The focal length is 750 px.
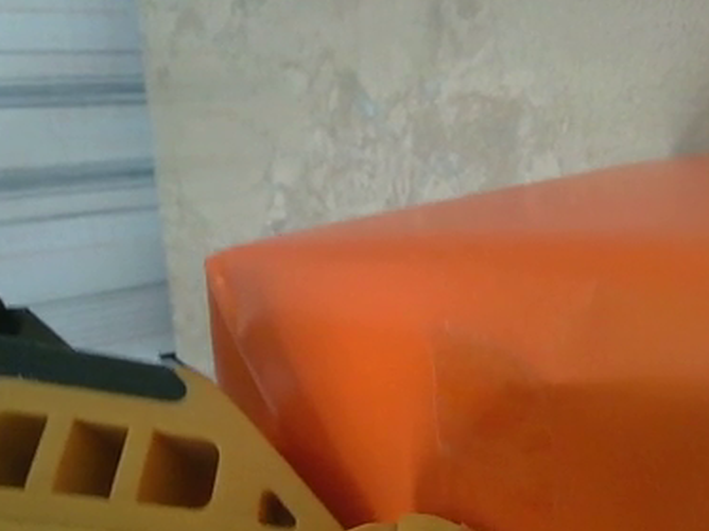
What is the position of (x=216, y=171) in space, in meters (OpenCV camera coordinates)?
(-0.096, -0.066, 0.530)

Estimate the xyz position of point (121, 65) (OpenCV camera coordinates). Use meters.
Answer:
(-0.203, -0.175, 0.667)

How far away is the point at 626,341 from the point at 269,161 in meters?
0.407

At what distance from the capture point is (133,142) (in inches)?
26.85

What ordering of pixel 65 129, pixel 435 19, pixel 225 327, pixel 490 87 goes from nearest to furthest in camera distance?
pixel 225 327
pixel 490 87
pixel 435 19
pixel 65 129

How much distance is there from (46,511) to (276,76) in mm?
363

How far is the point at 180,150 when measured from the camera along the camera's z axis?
58.6cm

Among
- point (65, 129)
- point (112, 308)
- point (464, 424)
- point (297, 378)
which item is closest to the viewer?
point (464, 424)

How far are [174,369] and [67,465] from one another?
0.064 ft

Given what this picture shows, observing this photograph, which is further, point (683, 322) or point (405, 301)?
point (405, 301)

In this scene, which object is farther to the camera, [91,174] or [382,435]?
[91,174]

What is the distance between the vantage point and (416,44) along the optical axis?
1.052 ft

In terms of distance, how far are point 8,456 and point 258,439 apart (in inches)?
1.36

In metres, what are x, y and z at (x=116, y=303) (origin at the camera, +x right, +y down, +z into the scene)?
(-0.219, 0.035, 0.699)

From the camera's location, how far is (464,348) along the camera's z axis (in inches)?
3.19

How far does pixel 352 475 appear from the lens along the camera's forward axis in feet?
0.340

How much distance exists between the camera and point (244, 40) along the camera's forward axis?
0.461m

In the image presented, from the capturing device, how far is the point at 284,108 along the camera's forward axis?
0.430 meters

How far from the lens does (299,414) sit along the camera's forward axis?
0.115 metres

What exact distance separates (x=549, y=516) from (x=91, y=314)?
66.7cm

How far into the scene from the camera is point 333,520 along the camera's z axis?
0.105m

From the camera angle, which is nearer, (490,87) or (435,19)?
(490,87)
